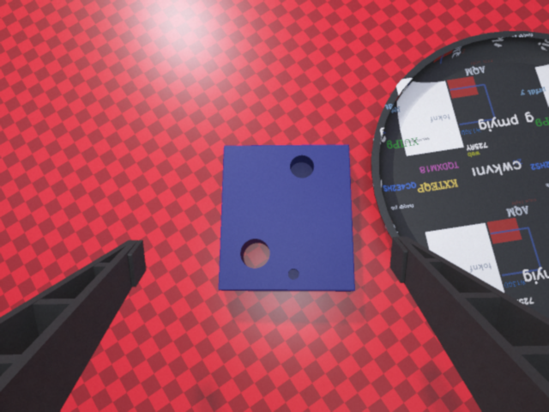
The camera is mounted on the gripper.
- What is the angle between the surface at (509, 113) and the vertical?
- about 90 degrees
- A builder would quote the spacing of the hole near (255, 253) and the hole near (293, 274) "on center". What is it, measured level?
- about 2cm
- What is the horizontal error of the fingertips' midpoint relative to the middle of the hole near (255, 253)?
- about 1cm
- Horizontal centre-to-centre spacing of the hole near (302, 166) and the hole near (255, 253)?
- about 5cm
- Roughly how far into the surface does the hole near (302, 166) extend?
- about 1cm
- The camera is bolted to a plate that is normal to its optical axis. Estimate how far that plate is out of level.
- about 14 degrees
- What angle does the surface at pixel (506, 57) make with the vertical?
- about 66 degrees
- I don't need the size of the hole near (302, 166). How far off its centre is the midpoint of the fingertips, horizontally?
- about 5cm
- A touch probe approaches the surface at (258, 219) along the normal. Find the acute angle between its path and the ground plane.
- about 90 degrees
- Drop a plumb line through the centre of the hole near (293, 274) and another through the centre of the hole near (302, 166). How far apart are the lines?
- about 6cm
